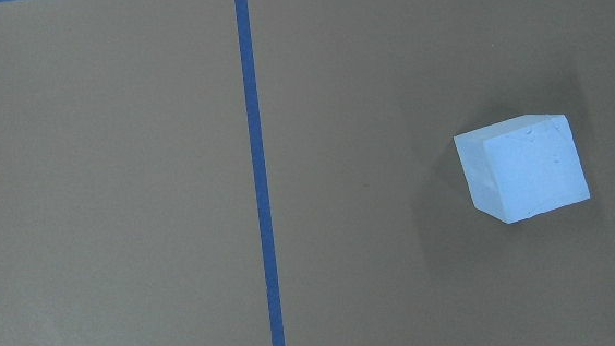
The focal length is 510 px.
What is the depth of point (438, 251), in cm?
40.4
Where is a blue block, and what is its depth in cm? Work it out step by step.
Location: (520, 163)
Edge pixels: (468, 184), (576, 151)
Apparent size = √((576 - 468)² + (184 - 151)²) = 113 px
Physical size ≈ 7.8 cm
Depth = focal length · physical size / apparent size = 510 · 7.8 / 113 = 35.2 cm
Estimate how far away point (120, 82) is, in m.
0.40
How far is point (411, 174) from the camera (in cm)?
40.5
